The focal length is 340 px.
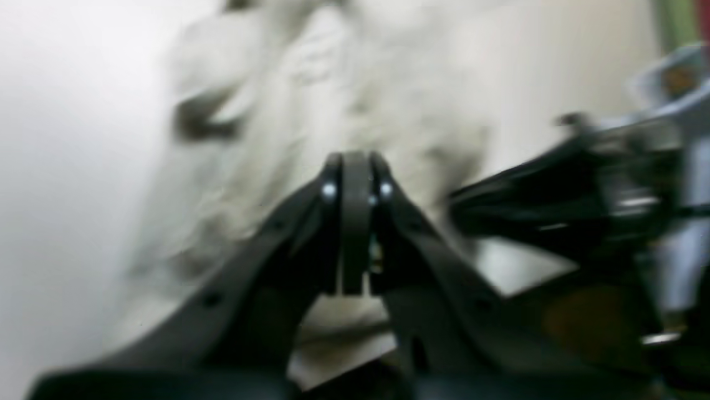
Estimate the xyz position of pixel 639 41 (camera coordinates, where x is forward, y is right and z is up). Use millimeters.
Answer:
(433, 366, 204)

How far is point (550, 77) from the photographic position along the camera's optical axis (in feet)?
1.10

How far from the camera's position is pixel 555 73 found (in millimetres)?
340

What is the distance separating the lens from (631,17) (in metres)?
0.43

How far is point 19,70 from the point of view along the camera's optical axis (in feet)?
0.47

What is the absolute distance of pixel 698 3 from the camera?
517 mm

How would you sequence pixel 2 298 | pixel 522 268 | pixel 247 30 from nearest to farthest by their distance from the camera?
pixel 2 298
pixel 247 30
pixel 522 268

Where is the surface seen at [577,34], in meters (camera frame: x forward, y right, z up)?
(0.366, 0.241, 0.179)

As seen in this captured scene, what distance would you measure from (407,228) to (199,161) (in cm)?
13.4

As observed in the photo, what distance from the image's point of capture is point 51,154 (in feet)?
0.49

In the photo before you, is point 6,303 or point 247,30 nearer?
point 6,303

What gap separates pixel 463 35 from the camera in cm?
28.3

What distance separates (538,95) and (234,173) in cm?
29.3

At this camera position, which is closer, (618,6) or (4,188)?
(4,188)

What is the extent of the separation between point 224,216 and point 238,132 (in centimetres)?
4.5

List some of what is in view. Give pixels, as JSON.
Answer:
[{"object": "shirt", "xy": [317, 109]}]

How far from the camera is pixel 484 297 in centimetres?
6.6

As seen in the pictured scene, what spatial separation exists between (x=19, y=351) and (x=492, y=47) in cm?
36.7
